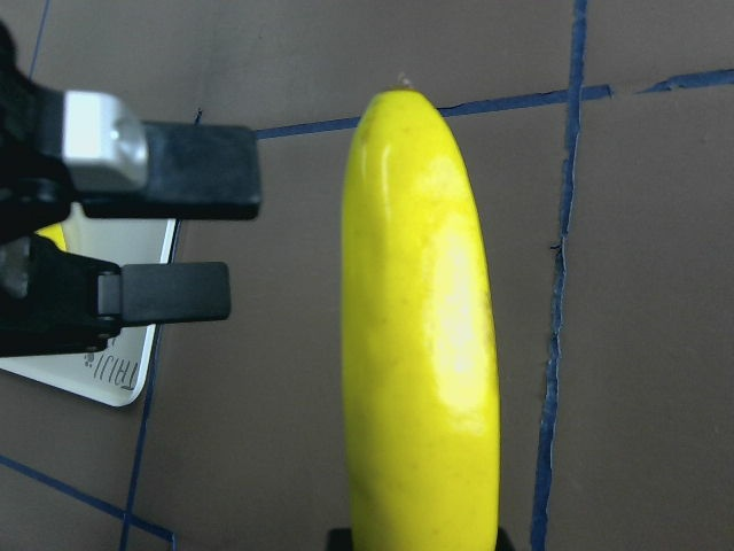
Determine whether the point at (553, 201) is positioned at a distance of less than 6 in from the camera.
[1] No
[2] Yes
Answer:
[1] No
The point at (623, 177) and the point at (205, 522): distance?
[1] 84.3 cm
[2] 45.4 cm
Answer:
[2] 45.4 cm
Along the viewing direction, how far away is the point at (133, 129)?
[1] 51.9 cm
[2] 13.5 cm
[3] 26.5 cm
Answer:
[2] 13.5 cm
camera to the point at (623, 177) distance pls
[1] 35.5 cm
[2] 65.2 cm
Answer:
[1] 35.5 cm
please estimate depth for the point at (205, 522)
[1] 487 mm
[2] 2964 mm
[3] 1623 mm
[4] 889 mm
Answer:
[1] 487 mm
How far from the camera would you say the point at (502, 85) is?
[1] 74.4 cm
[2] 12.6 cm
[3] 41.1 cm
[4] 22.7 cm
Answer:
[3] 41.1 cm
